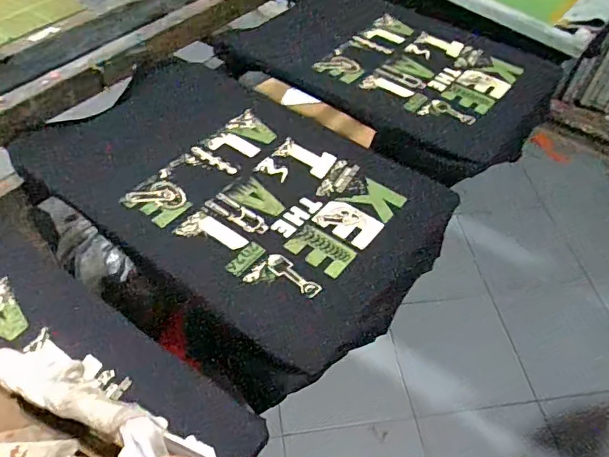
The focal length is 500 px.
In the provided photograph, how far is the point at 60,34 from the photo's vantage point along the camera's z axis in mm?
1012

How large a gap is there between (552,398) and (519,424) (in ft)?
0.457

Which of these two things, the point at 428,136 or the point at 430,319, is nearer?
the point at 428,136

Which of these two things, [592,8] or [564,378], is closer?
[592,8]

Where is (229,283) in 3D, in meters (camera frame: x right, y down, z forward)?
(-0.103, 0.076, 0.694)

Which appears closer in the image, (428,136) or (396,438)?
(428,136)

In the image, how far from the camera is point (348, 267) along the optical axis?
2.311ft

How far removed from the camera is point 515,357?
5.088 ft

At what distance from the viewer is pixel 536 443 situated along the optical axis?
56.86 inches

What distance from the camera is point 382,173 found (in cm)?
85.9

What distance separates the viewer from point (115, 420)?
15.42 inches

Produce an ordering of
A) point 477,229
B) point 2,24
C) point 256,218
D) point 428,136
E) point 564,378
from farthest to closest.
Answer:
1. point 477,229
2. point 564,378
3. point 2,24
4. point 428,136
5. point 256,218

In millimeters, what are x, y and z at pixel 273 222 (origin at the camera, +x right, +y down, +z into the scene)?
(-45, -9, 759)

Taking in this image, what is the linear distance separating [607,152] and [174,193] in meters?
2.073

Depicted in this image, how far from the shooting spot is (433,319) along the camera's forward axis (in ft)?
5.255

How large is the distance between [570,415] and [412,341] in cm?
54.0

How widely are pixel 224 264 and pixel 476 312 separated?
1.218 metres

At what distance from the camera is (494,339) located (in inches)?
62.76

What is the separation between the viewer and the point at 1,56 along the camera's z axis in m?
0.946

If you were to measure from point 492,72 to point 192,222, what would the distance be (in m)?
0.679

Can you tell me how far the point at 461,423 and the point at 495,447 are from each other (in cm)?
12.3

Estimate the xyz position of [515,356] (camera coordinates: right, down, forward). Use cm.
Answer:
(66.8, 40.5, 155.3)

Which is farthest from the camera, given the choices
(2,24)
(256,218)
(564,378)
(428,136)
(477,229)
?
(477,229)
